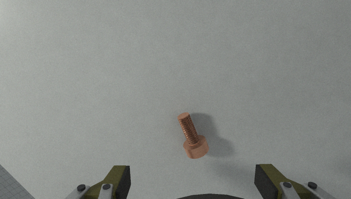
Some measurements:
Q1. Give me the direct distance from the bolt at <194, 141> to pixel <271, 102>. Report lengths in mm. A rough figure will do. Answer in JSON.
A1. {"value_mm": 87}

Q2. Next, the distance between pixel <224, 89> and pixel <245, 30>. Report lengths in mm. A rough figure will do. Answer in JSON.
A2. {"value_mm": 55}

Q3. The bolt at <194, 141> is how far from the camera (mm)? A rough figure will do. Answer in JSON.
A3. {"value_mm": 184}

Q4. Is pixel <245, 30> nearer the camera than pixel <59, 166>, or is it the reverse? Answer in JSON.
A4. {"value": "pixel <245, 30>"}

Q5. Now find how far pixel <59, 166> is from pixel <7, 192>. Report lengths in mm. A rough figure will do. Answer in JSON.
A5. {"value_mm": 1135}

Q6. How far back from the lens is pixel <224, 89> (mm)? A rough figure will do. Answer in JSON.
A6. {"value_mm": 188}

